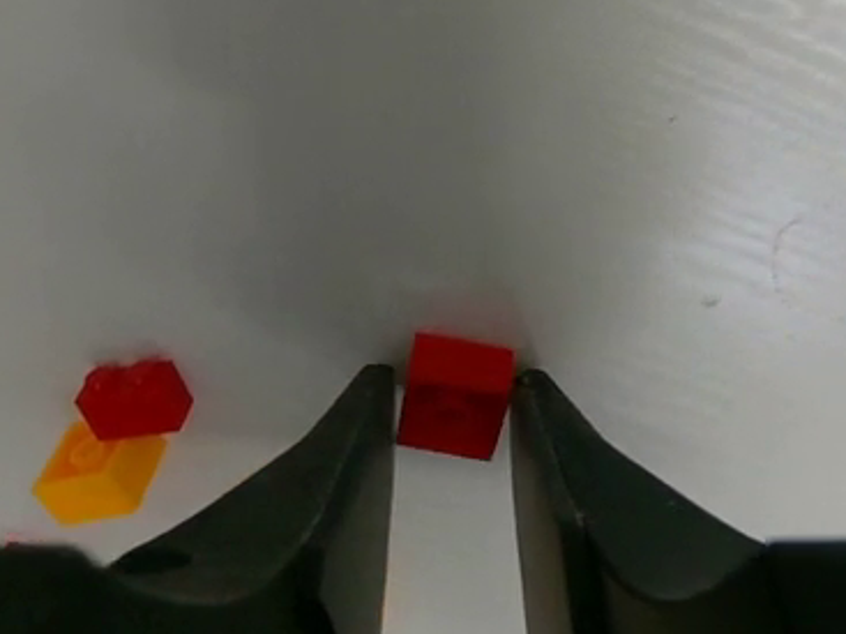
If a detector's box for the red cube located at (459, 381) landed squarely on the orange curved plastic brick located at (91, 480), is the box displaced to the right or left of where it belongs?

left

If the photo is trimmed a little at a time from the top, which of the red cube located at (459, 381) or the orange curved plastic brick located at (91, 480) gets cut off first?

the red cube

